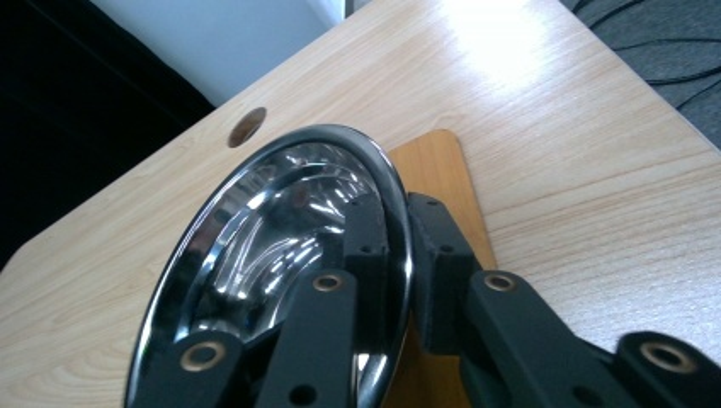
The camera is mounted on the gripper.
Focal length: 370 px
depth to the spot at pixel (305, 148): 17 cm
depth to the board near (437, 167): 18 cm
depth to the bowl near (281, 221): 18 cm
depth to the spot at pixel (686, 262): 11 cm
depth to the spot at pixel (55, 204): 119 cm
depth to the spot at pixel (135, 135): 137 cm
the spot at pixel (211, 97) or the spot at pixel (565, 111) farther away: The spot at pixel (211, 97)
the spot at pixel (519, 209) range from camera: 15 cm
